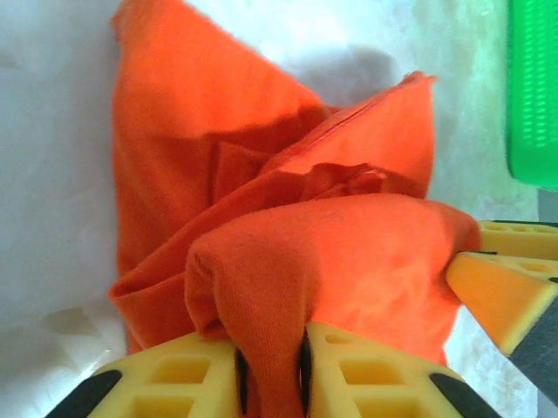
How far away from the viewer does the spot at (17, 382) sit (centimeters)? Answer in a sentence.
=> The spot at (17, 382) has a depth from the camera of 8.6 centimeters.
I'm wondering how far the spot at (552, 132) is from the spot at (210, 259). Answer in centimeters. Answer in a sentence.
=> The straight-line distance between the spot at (210, 259) and the spot at (552, 132) is 41.5 centimeters.
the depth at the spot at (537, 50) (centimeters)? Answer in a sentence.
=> The distance from the camera to the spot at (537, 50) is 35.6 centimeters.
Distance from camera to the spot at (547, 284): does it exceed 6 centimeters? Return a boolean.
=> true
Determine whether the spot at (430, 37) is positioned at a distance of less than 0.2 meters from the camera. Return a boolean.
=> false
